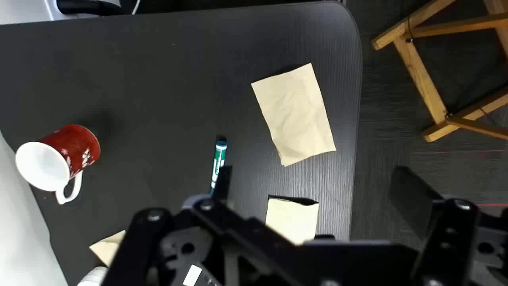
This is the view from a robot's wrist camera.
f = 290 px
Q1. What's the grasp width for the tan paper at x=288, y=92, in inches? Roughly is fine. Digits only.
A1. 4

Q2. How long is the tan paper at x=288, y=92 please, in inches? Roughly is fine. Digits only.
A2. 6

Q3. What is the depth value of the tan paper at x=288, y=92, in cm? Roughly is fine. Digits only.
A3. 51

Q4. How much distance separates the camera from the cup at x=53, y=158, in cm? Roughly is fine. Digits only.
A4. 51

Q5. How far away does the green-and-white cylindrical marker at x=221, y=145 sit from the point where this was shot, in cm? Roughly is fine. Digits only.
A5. 55

